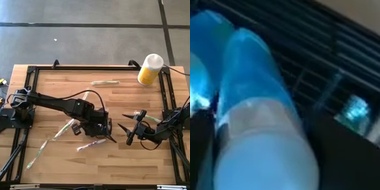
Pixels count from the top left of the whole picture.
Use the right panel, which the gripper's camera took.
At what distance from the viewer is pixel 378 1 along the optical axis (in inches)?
9.34

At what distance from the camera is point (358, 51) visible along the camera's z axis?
0.692 feet

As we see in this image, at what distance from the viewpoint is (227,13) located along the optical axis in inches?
6.91

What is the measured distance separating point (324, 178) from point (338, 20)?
154 mm

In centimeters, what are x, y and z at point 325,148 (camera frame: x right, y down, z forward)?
(0.8, 1.1, 8.8)

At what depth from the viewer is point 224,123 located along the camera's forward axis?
95 millimetres

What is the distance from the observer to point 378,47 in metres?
0.224

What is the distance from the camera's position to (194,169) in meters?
0.072

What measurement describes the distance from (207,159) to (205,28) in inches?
3.95

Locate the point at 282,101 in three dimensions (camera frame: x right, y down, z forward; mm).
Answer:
(-1, 1, 106)

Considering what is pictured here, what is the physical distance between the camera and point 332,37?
0.693ft

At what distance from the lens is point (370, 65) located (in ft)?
0.660
